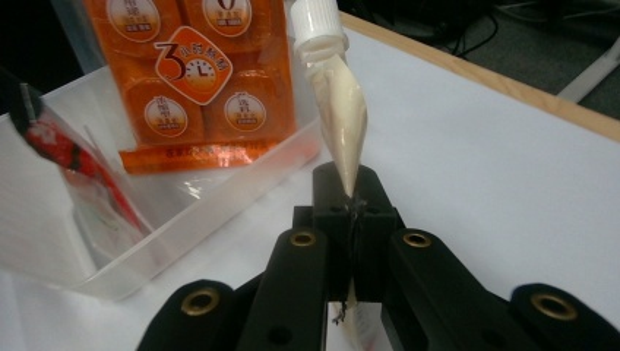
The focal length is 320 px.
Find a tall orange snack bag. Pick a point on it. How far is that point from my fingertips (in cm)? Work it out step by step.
Where the fingertips would meet: pixel (334, 193), depth ~ 11.2 cm
Tall orange snack bag: pixel (196, 51), depth ~ 24.2 cm
Forward = object depth - fingertip depth = 24.2 - 11.2 = 13.0 cm
Right of the fingertips ~ -9.5 cm
Down from the fingertips ~ -10.1 cm
Total distance = sqrt(forward**2 + right**2 + down**2) = sqrt(13.0**2 + (-9.5)**2 + (-10.1)**2) = 19.0 cm
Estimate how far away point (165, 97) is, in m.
0.26
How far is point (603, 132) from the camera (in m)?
0.29
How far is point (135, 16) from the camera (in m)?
0.23
